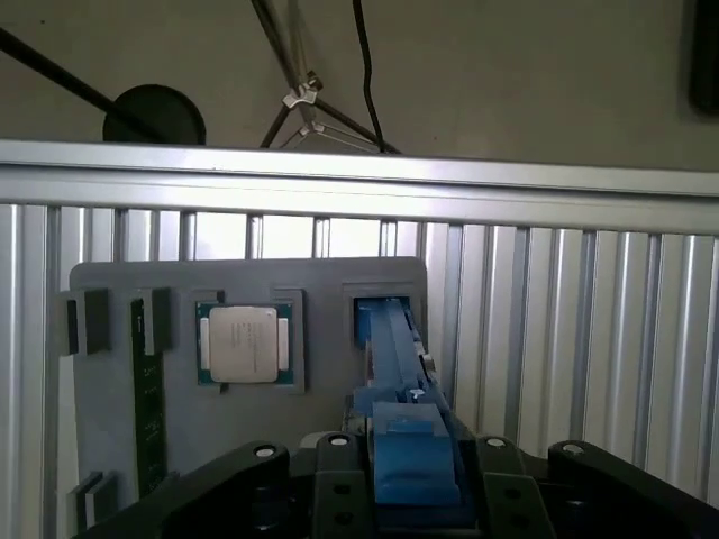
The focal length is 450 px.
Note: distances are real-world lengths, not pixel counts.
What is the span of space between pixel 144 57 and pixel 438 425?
3.854 ft

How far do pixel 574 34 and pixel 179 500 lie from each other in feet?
4.15

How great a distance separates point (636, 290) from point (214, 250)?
0.26 meters

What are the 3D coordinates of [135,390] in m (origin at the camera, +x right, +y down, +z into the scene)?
(-0.119, 0.061, 0.235)

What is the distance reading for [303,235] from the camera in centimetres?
26.6

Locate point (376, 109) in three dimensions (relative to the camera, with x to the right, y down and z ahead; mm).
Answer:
(41, -383, 1023)

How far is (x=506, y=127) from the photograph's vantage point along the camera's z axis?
3.397 ft

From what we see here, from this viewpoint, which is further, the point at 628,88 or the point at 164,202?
the point at 628,88

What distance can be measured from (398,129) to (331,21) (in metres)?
0.29

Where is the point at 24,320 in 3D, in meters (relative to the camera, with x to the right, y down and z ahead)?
(-0.200, 0.027, 0.263)

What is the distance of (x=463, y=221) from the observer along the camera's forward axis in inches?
10.57

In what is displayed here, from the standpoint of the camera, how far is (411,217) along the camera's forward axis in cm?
26.7

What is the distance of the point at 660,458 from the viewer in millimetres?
271

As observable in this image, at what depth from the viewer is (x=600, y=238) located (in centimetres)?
27.1

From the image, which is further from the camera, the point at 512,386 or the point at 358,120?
the point at 358,120

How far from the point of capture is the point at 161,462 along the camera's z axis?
9.94 inches

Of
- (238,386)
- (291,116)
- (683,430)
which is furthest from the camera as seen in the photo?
(291,116)

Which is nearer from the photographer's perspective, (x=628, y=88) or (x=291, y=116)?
(x=291, y=116)

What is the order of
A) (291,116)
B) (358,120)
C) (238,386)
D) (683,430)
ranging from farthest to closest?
(358,120), (291,116), (683,430), (238,386)

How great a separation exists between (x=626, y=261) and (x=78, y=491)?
0.34 m

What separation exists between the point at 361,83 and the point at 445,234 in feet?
2.84

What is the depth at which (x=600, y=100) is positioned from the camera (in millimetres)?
1045

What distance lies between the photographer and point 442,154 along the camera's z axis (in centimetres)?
103.0
